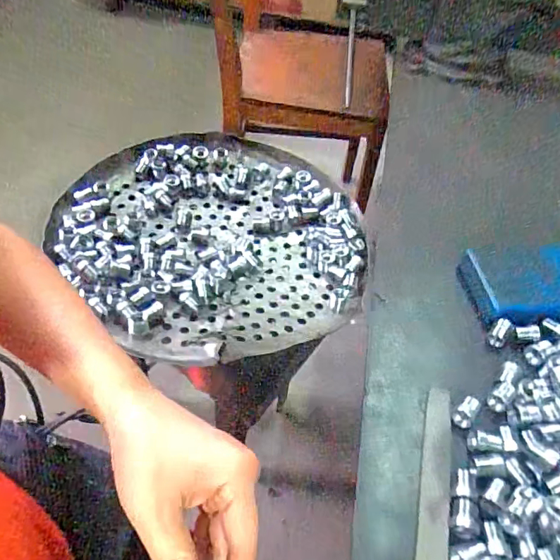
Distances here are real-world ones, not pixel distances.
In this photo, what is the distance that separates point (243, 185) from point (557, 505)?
1.703 ft

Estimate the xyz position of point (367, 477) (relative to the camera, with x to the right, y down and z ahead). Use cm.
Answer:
(7.3, 16.5, 39.1)

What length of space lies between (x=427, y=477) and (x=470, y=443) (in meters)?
0.049

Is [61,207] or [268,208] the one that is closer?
[61,207]

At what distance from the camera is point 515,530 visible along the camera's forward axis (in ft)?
1.130

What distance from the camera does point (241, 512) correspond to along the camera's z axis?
9.47 inches

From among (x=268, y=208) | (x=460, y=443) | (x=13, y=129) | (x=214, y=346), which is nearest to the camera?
(x=460, y=443)

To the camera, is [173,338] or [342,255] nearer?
[173,338]

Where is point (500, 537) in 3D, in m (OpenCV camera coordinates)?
(0.163, 0.190, 0.346)

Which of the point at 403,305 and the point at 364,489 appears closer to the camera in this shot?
the point at 364,489

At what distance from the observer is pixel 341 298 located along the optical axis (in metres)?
0.541

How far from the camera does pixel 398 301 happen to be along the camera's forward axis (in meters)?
0.533

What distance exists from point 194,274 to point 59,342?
261 mm

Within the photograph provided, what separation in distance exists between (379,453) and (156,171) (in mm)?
471

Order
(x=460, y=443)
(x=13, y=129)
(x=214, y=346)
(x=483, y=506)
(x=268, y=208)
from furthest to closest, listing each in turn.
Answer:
1. (x=268, y=208)
2. (x=13, y=129)
3. (x=214, y=346)
4. (x=460, y=443)
5. (x=483, y=506)

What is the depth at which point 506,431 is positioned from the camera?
0.402m

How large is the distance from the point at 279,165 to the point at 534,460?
19.52 inches

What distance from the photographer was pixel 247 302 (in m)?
0.553

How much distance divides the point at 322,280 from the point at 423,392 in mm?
192

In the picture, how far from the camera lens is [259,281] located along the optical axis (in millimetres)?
578

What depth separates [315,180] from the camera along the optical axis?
0.684 m

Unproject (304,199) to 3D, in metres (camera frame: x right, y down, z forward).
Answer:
(0.034, -0.113, 0.654)

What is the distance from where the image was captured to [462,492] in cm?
36.5
